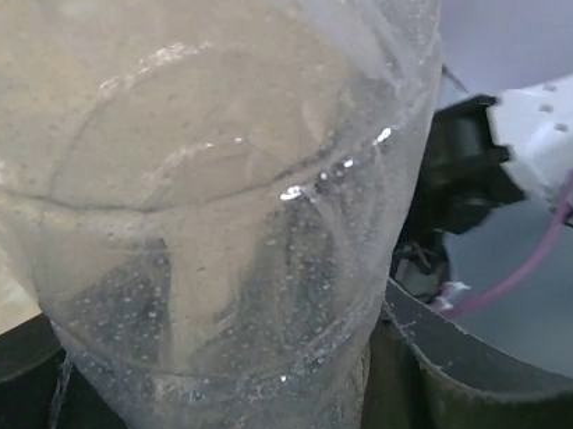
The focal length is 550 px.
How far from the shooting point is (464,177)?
0.395 meters

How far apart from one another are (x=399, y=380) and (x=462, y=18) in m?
0.659

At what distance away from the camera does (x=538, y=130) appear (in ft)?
1.190

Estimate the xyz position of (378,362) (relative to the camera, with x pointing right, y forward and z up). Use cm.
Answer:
(1.5, 9.0, -2.4)

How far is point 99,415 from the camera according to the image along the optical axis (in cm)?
8.8

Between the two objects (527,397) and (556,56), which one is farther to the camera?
(556,56)

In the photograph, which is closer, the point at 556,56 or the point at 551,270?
the point at 556,56

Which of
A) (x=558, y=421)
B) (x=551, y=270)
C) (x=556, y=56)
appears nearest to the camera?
(x=558, y=421)

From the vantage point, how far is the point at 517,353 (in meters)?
0.573

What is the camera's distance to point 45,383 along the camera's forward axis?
0.068 meters

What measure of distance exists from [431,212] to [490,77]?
335 mm

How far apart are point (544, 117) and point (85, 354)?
0.358m

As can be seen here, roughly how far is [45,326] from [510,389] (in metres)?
0.072

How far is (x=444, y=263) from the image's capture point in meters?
0.545

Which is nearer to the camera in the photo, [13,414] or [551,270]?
[13,414]

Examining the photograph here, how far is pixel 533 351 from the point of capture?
0.591m

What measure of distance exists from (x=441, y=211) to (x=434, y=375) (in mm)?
378

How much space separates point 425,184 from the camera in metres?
0.422

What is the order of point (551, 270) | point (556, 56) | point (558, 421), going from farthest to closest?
point (551, 270) > point (556, 56) > point (558, 421)

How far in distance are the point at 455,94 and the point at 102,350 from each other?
26.94 inches

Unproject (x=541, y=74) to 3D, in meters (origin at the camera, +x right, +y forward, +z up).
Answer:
(0.315, 0.657, 0.173)

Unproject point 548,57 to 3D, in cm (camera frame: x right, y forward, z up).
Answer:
(31.5, 63.8, 18.9)

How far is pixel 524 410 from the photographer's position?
0.141ft
